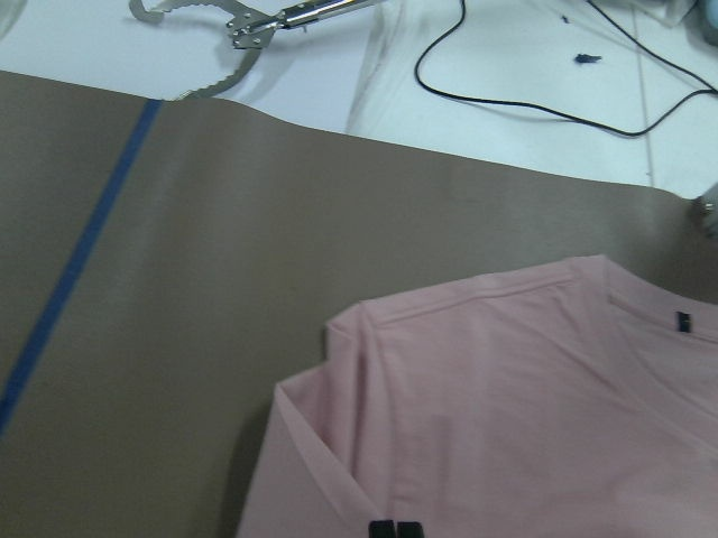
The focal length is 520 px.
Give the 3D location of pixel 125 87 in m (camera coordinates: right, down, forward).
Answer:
(-0.212, -0.167, 0.472)

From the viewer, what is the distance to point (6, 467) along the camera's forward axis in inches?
9.51

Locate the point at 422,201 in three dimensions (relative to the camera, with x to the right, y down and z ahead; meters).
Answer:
(0.040, -0.045, 0.329)

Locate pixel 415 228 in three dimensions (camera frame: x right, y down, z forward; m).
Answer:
(0.034, -0.027, 0.320)

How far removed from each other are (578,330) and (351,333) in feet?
0.428

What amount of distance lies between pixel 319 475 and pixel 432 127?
37.4 centimetres

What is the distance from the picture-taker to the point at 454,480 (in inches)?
10.17

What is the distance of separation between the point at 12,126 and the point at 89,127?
0.152ft

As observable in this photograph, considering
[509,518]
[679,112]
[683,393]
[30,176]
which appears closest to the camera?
[509,518]

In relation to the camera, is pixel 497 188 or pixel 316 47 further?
pixel 316 47

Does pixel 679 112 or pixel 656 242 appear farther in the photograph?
pixel 679 112

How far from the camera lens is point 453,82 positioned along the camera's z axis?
1.714 ft

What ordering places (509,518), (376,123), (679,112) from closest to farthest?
(509,518) → (376,123) → (679,112)

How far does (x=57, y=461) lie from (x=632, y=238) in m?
0.345

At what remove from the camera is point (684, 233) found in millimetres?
334

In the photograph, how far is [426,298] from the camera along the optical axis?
0.300m

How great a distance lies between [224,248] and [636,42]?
1.738ft

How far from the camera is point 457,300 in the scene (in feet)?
0.987

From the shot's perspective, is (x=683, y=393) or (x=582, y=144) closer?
(x=683, y=393)

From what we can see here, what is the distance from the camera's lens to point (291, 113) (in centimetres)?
47.5

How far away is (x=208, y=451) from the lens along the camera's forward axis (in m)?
0.253

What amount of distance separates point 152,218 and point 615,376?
0.279m

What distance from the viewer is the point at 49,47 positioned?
19.08 inches
